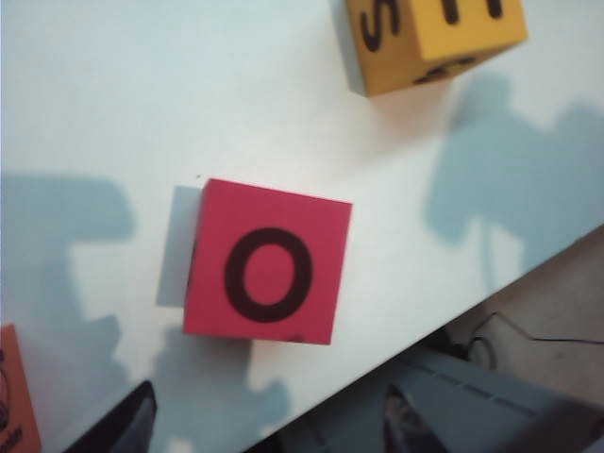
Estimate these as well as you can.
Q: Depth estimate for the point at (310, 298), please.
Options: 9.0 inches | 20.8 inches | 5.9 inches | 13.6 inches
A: 5.9 inches
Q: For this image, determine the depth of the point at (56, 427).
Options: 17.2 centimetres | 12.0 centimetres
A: 17.2 centimetres
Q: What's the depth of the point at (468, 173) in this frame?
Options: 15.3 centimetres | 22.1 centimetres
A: 22.1 centimetres
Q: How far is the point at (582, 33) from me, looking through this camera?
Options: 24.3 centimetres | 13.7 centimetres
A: 24.3 centimetres
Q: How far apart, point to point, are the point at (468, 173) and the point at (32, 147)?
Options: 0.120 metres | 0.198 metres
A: 0.198 metres
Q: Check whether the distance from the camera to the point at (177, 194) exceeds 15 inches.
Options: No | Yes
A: No
